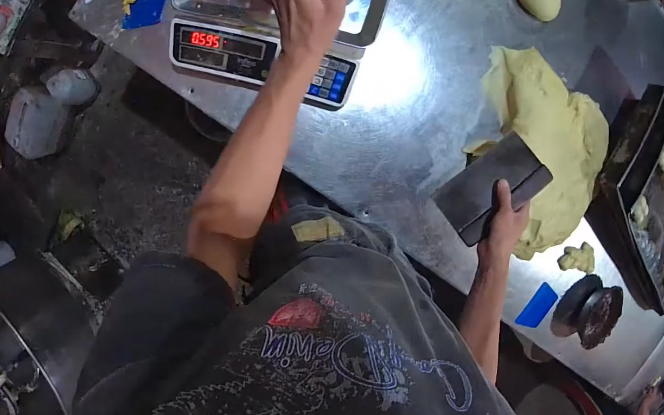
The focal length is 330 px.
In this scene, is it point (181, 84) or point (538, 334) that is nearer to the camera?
point (181, 84)

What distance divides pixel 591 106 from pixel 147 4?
994 mm

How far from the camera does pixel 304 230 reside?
470 millimetres

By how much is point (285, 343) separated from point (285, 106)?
245 millimetres

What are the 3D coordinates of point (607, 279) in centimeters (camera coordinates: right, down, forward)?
(85.9, 22.4, 76.1)

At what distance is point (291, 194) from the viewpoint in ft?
2.002

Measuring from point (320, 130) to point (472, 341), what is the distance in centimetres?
43.4

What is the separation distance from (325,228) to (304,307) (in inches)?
8.91

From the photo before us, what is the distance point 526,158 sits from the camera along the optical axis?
1.668 feet

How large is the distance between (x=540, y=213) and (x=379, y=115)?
378 mm

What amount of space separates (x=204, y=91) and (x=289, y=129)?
0.285 meters

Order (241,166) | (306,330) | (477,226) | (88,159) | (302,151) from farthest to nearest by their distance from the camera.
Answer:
(88,159), (302,151), (477,226), (241,166), (306,330)

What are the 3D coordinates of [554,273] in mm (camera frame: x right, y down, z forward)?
(582, 171, 721)

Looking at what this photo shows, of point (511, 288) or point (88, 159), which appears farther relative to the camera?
point (88, 159)

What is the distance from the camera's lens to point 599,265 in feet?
2.440

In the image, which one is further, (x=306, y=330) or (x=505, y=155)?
(x=505, y=155)

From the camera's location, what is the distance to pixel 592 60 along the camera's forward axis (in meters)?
0.589

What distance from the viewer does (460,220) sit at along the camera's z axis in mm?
524

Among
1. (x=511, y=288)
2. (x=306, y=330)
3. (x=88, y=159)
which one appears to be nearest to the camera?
(x=306, y=330)

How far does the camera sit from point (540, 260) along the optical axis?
2.293 ft

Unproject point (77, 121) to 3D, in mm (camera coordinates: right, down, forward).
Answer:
(-1291, -439, 1284)

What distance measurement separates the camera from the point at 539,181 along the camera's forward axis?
49.2cm

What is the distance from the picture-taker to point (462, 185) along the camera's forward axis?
1.728 feet
